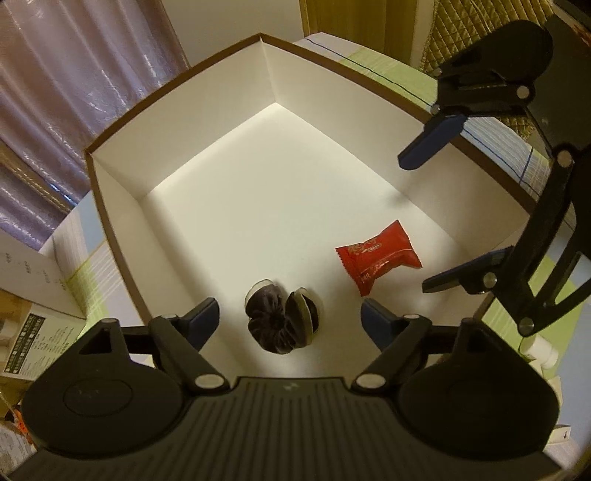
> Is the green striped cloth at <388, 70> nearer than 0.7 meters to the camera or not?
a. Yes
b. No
a
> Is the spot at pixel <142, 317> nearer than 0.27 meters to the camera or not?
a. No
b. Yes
b
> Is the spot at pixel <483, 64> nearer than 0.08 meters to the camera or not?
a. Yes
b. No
b
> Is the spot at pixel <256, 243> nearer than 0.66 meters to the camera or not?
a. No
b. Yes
b
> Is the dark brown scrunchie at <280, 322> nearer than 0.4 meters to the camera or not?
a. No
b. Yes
b
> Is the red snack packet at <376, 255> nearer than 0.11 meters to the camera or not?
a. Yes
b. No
b
